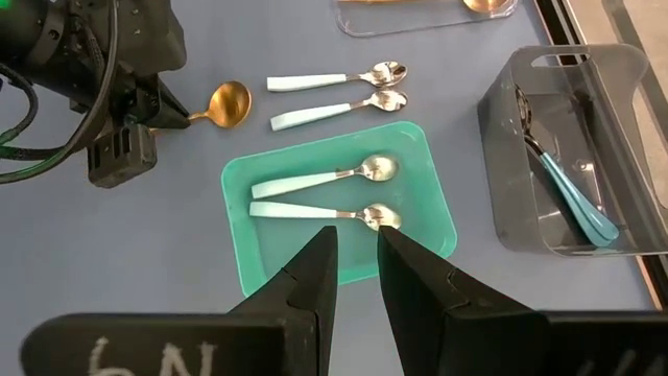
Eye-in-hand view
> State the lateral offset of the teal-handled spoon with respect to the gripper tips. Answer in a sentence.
The sideways correction needed to align the end effector with the teal-handled spoon is 9.4 inches right.
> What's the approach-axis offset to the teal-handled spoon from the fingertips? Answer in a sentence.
For the fingertips to be even with the teal-handled spoon, the arm must advance 9.1 inches.
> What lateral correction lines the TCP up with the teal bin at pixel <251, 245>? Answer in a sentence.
The side offset from the fingertips to the teal bin works out to 3.5 inches left.
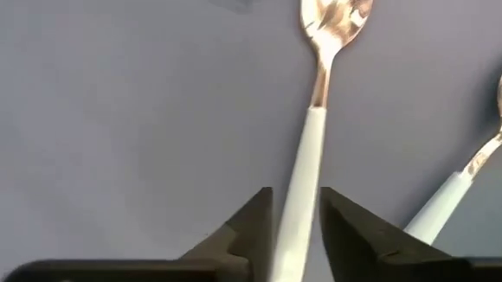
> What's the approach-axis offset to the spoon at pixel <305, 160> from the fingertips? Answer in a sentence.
For the fingertips to be even with the spoon at pixel <305, 160>, the arm must advance 1.0 inches.
